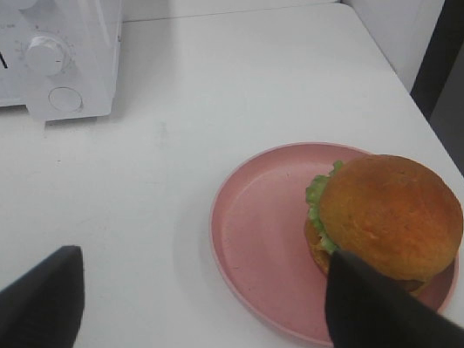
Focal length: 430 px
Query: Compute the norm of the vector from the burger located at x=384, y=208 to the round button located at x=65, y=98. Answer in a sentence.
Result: distance from the burger located at x=384, y=208 to the round button located at x=65, y=98 is roughly 35.3cm
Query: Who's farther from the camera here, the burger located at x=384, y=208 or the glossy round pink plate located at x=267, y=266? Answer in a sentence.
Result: When the burger located at x=384, y=208 and the glossy round pink plate located at x=267, y=266 are compared by camera distance, the farther is the glossy round pink plate.
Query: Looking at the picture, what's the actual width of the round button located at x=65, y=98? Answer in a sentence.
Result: To grasp the round button located at x=65, y=98, the gripper must open about 3.4cm.
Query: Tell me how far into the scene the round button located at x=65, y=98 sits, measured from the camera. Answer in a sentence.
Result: From the viewpoint of this photo, the round button located at x=65, y=98 is 49.3cm away.
